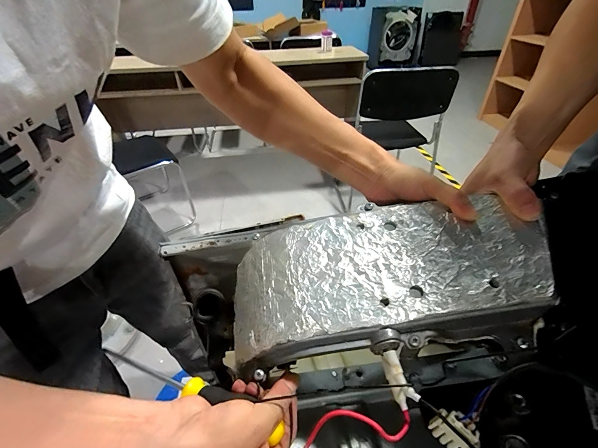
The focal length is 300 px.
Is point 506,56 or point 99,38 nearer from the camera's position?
point 99,38

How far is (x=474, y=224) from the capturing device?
0.934 ft

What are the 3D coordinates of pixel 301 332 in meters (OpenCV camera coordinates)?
(0.002, 0.091, 0.250)

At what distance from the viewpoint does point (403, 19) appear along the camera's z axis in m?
2.328

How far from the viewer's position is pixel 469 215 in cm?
28.7

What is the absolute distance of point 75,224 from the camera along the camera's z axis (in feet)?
1.289

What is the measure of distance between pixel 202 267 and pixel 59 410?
0.305 metres

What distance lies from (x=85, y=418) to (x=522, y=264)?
0.347 m

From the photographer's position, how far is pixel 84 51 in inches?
7.17

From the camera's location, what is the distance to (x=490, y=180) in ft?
1.045

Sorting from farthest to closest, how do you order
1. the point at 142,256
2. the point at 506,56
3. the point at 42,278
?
the point at 506,56, the point at 142,256, the point at 42,278

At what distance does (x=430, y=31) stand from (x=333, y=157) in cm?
257.8

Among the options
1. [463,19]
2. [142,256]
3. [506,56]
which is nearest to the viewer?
[142,256]

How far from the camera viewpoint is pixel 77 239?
40.1 centimetres

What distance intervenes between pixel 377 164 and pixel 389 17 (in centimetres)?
263.9

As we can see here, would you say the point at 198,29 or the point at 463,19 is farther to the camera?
the point at 463,19

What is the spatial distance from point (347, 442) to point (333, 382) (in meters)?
0.056

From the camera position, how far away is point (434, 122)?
1347 millimetres

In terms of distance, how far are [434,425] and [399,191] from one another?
0.218m

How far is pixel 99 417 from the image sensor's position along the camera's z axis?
0.200 metres

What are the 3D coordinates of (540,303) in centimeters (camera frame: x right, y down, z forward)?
(19.1, 6.3, 23.7)

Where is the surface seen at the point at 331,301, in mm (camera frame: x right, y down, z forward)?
(28, 68, 260)

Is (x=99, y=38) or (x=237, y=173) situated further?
(x=237, y=173)
